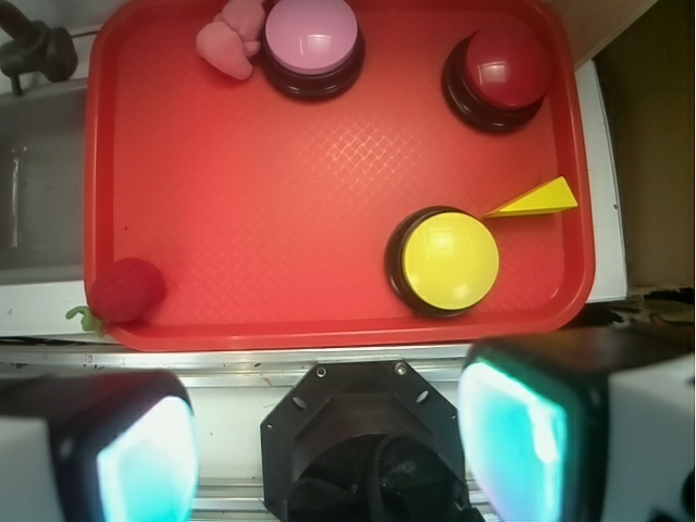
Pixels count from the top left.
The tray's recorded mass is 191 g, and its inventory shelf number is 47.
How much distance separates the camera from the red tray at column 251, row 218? 292 millimeters or so.
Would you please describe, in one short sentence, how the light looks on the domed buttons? The domed tops show bright, glossy reflections from a light overhead.
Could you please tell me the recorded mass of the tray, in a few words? 191 g
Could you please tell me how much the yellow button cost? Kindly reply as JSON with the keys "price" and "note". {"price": null, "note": "Sorry, the price can't be determined from the photo."}
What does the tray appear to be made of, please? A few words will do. Textured, molded plastic
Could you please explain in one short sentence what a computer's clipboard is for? It temporarily holds copied or cut data so that it can be pasted elsewhere.
